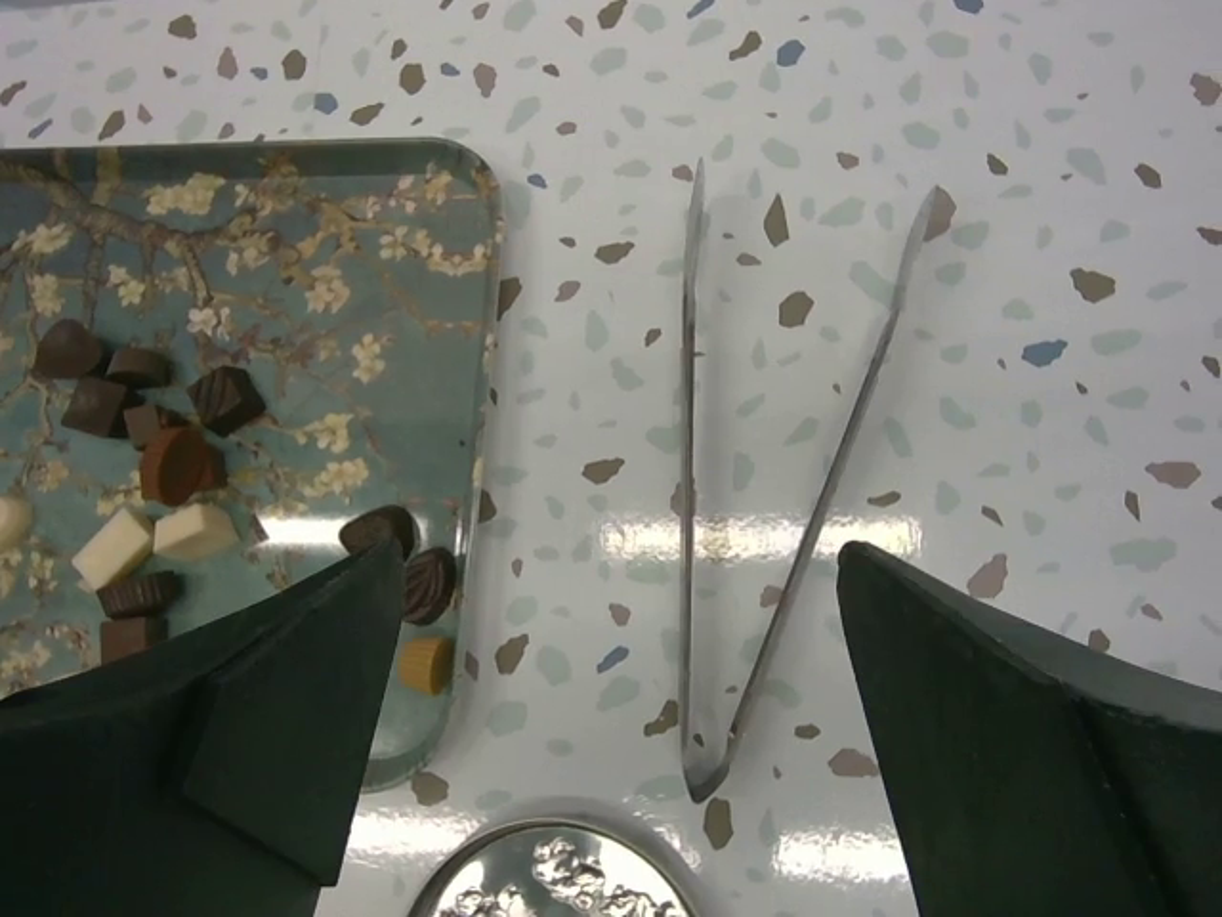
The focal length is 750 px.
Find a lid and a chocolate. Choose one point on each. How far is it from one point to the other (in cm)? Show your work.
Lid: at (554, 879), depth ~ 31.7 cm
Chocolate: at (172, 469), depth ~ 33.2 cm
Gap in the image plane ~ 24.5 cm
Depth gap = 33.2 - 31.7 = 1.5 cm
Distance = sqrt(gap in the image plane**2 + depth gap**2) = sqrt(24.5**2 + 1.5**2) = 24.5 cm
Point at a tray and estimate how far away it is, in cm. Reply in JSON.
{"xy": [485, 285], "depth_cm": 36.4}
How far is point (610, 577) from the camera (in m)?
0.338
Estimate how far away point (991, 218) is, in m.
0.344
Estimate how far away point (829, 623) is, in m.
0.322
